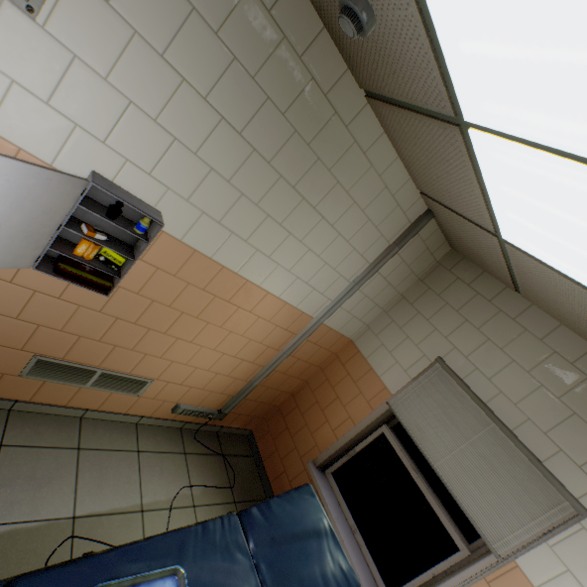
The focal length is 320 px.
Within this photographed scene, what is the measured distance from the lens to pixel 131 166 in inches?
67.1

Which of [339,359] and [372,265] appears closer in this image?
[372,265]

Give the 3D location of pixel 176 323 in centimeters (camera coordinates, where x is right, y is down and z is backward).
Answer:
(-93, 24, -249)

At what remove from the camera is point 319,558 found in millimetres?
2171

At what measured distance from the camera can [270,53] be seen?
1.65 m

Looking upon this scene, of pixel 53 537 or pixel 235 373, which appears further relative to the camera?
pixel 235 373

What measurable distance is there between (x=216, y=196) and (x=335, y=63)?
3.33ft

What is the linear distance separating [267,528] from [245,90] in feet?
8.96

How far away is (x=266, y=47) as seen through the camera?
1.63m

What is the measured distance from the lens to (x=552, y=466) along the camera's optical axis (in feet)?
7.43

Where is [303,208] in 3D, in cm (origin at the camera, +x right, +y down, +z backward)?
(7, -61, -232)

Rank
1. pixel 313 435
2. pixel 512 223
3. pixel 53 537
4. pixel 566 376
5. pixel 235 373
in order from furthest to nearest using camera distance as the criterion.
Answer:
pixel 313 435 > pixel 235 373 > pixel 566 376 > pixel 53 537 > pixel 512 223

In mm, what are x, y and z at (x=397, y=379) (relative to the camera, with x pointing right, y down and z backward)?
(1029, 858, -3172)

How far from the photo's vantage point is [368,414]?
3.18 m

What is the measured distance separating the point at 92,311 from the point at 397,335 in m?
2.76

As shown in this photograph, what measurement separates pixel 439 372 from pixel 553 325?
0.94 m

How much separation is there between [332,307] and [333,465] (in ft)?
5.53

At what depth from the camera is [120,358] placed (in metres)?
2.48

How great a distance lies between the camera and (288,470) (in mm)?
3516

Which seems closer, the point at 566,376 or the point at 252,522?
the point at 252,522

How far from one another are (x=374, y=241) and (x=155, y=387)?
7.76 feet

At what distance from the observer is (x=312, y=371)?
3773 millimetres

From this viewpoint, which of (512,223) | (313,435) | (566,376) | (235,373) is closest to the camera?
(512,223)
